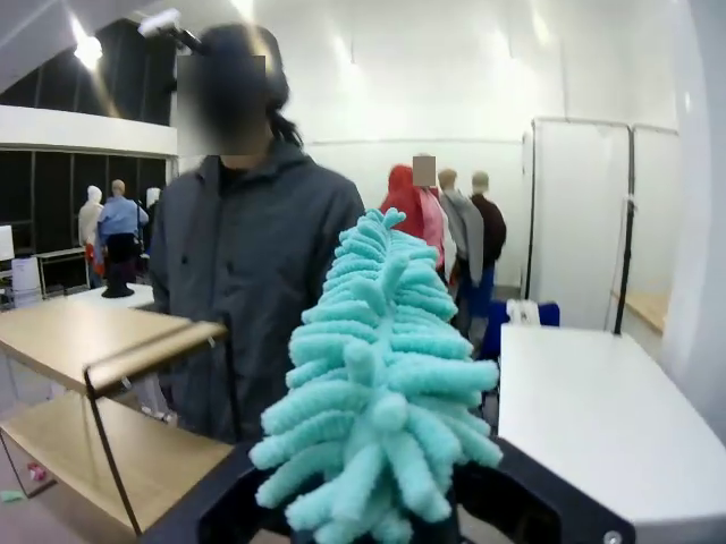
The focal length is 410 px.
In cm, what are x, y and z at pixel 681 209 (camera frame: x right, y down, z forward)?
(122.7, -28.2, 121.6)

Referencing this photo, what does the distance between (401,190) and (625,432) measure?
2.002 meters

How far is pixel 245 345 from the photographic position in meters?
0.702

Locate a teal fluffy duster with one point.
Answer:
(380, 397)

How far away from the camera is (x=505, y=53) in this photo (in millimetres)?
5340

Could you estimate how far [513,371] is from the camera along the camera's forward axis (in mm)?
1170

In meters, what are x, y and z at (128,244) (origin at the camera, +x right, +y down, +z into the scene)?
(-2.575, -0.419, 3.979)

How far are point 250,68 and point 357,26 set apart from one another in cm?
624.4

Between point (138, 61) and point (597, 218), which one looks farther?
point (138, 61)

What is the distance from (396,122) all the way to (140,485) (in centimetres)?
632.4

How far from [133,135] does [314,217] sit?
7.743m

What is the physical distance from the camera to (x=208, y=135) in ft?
2.151

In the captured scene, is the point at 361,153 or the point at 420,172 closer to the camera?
the point at 420,172

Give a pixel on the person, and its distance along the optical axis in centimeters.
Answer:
(255, 283), 69.5 centimeters

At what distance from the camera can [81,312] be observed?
507mm

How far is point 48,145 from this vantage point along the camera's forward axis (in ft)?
17.373

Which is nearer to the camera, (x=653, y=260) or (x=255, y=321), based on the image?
(x=255, y=321)

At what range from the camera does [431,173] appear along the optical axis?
2.528 m

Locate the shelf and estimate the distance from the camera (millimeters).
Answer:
[102,374], 307 millimeters

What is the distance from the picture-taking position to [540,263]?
337.4 cm
